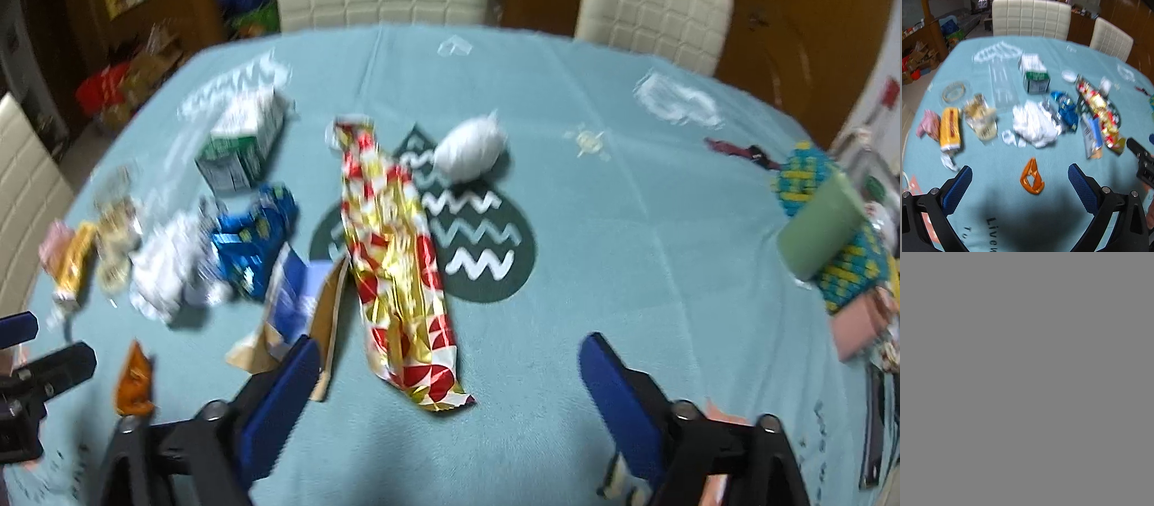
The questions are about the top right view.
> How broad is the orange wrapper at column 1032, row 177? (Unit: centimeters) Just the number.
3.0
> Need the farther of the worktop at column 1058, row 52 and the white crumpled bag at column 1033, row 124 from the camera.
worktop
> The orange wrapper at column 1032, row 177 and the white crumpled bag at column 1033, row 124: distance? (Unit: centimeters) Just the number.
7.9
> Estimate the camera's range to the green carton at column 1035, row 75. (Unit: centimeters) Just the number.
20.4
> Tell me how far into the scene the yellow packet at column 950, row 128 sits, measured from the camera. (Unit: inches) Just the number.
6.6
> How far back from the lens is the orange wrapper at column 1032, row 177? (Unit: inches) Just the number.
6.6
